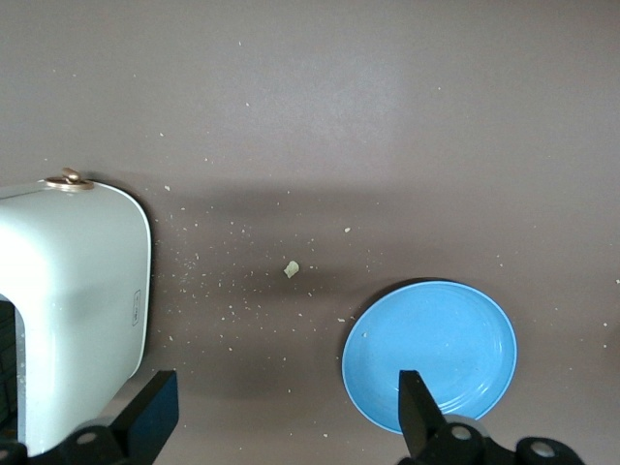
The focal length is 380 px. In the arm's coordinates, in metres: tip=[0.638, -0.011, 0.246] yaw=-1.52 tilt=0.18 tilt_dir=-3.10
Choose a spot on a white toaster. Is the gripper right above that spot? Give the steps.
White toaster: at (67, 299)
Where the gripper would land: (303, 232)
Offset right in the image ≈ -0.166 m
Offset up in the image ≈ -0.007 m
Image right, in the arm's axes = (cos(yaw), sin(yaw)) = (cos(-1.52), sin(-1.52)) = (0.051, -0.999)
Image up, in the arm's axes = (-sin(yaw), cos(yaw)) = (0.999, 0.051)
Move = offset right * image right + offset up * image up = -0.166 * (0.051, -0.999) + (-0.007) * (0.999, 0.051) = (-0.015, 0.165) m
New position = tip + move = (0.638, -0.011) + (-0.015, 0.165) = (0.623, 0.154) m
Distance to move = sqrt((-0.015)^2 + 0.165^2) = 0.166 m
Lined up (within 0.02 m)? 0.166 >= 0.02, so no
